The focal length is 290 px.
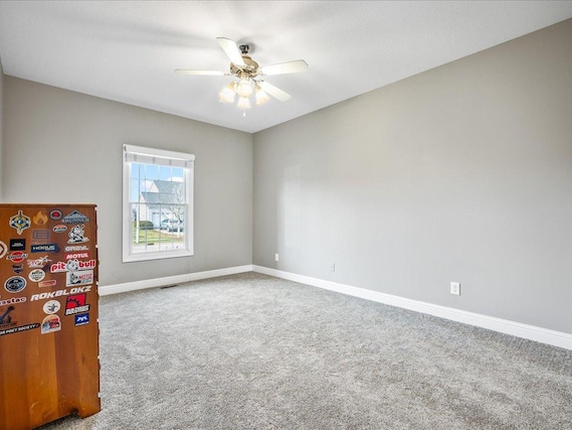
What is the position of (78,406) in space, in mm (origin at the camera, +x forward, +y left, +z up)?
(1625, 1163, -1072)

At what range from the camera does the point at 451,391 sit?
1.95 metres

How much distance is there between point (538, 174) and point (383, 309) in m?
2.03

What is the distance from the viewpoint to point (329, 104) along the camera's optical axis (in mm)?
4360

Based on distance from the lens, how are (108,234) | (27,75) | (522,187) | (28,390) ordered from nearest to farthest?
1. (28,390)
2. (522,187)
3. (27,75)
4. (108,234)

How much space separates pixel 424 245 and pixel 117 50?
12.7 feet

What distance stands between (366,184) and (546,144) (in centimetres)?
182

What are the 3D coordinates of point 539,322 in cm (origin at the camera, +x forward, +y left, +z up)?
(269, -226, -96)

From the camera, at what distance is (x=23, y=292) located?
149 cm

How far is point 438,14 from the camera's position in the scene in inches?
95.1

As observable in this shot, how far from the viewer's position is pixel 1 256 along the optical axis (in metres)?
1.45

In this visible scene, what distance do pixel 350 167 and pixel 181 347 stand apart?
3052 millimetres

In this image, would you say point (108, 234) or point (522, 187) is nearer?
point (522, 187)

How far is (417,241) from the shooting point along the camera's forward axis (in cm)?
349

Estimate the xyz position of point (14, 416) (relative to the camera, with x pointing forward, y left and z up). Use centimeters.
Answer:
(144, 136, -101)

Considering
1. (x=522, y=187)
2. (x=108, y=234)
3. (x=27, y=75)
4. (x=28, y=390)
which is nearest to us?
(x=28, y=390)

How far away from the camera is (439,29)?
2615 millimetres

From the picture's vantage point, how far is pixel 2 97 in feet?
10.6

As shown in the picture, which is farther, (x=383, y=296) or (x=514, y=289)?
(x=383, y=296)

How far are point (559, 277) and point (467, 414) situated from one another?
5.47 feet

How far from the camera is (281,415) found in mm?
1695

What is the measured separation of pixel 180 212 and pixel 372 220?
3.06 meters

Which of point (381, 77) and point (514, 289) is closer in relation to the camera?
point (514, 289)
